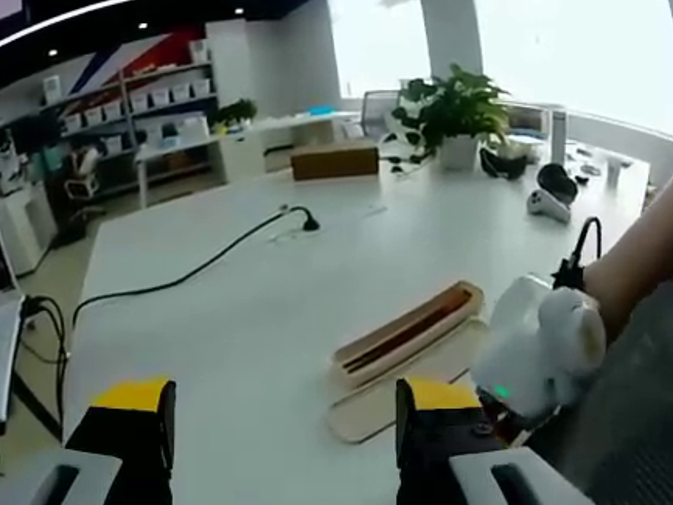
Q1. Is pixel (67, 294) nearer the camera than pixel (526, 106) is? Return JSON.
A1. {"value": false}

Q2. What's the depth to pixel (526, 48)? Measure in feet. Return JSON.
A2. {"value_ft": 6.4}

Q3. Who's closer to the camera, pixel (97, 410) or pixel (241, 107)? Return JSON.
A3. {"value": "pixel (97, 410)"}

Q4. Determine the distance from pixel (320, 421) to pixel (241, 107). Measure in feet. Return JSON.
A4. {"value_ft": 11.4}

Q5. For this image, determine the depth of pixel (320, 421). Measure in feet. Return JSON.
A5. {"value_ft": 1.0}

